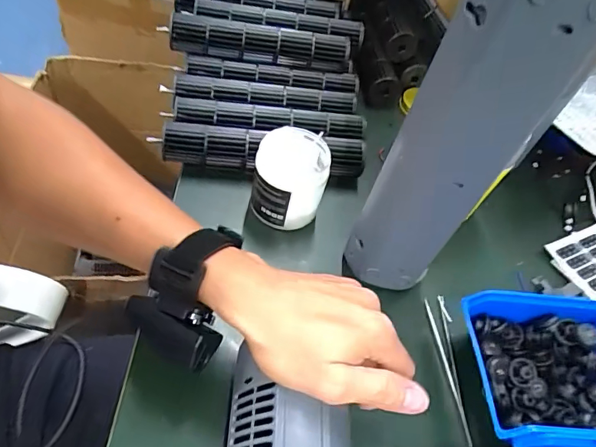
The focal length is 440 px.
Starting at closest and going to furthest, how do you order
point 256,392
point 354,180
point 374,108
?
point 256,392 → point 354,180 → point 374,108

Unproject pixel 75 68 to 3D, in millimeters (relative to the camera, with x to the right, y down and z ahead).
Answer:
(-485, -338, 938)

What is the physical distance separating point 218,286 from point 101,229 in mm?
94

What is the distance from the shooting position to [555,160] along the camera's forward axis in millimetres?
640

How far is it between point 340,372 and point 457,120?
7.89 inches

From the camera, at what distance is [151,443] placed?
32.9 cm

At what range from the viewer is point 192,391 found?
351 mm

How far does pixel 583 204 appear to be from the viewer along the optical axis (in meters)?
0.58

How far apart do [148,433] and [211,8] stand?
1.661 feet

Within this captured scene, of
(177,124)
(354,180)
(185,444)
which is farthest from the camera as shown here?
(354,180)

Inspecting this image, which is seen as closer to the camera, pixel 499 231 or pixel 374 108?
pixel 499 231

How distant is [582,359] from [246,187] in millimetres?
365

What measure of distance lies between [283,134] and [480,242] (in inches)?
10.50

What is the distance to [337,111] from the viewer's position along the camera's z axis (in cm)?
55.2

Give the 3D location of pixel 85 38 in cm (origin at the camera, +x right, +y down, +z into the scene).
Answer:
(-60.9, -53.0, 123.2)

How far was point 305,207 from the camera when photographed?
44.4 cm

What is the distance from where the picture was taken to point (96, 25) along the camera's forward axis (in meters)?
1.19

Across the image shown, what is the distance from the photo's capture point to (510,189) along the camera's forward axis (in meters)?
0.59

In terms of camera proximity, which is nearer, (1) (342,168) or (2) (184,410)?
(2) (184,410)

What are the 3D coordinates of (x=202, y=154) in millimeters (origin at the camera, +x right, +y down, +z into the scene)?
(-108, -78, 490)

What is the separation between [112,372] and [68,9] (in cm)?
112.2

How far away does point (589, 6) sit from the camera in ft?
0.72

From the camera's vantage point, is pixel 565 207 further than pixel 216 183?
Yes
